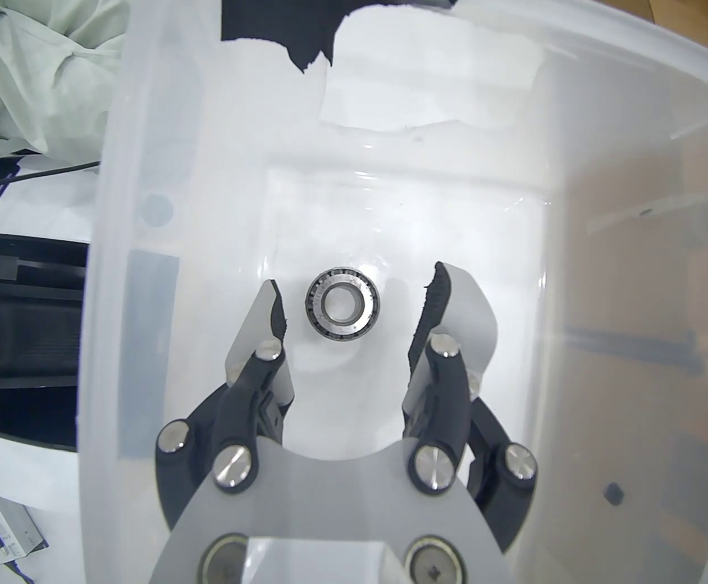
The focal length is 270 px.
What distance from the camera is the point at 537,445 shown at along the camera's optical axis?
0.156 metres

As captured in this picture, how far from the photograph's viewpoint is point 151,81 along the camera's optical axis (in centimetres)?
6.4

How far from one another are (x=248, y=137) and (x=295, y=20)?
0.267 feet

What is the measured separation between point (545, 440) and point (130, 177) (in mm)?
222

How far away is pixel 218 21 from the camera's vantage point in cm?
6.6

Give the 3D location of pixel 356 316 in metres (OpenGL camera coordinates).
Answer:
(0.001, -0.013, -0.144)

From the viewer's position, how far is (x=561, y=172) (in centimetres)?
14.4

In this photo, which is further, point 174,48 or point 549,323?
point 549,323

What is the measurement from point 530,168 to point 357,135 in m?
0.104

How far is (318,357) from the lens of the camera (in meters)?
0.152

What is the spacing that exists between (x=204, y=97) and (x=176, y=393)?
0.470ft

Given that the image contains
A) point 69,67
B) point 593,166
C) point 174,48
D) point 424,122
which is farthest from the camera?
point 69,67

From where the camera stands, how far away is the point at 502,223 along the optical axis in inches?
6.26

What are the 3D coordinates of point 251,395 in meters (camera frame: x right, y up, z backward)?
(-0.028, -0.028, -0.073)

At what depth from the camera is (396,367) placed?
0.156m

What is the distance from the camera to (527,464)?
0.064 metres

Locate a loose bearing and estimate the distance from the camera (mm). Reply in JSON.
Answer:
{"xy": [343, 303], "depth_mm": 148}
